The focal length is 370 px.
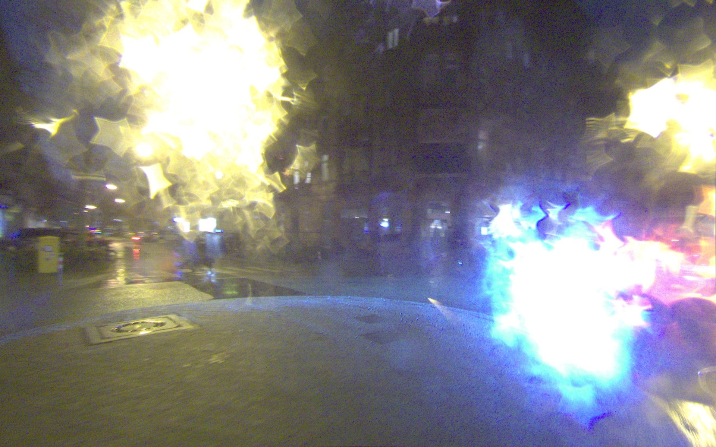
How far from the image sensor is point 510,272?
14084 mm

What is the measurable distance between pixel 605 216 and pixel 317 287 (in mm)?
34609

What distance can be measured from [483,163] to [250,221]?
70.5ft

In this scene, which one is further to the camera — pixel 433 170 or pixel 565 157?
pixel 565 157

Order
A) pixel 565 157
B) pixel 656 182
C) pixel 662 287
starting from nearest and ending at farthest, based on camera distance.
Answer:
pixel 662 287 < pixel 565 157 < pixel 656 182

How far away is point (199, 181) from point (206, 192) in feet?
14.7

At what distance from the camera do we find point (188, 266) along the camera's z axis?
573 inches

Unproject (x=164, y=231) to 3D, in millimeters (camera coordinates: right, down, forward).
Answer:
(-24639, 663, 46042)

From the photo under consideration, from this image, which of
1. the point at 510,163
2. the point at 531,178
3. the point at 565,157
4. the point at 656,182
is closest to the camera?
the point at 510,163

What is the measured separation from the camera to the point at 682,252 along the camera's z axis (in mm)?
7257

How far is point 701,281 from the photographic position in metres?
7.06

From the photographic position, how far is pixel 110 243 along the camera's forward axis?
16953 millimetres

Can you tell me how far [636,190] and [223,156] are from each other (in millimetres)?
48195

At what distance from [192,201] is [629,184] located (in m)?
58.6

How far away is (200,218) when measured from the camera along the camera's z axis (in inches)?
2176

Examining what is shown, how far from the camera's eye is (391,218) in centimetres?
2469

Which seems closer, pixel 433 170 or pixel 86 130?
pixel 86 130

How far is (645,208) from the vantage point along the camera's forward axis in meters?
42.3

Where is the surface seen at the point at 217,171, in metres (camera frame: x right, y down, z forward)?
(-19.22, -7.11, 49.44)

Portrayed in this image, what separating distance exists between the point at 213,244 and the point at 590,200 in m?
32.5

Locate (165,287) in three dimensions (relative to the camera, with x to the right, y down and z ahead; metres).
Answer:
(-5.07, 1.54, 9.51)

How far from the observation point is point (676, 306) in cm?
771

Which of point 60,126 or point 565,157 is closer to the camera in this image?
point 60,126
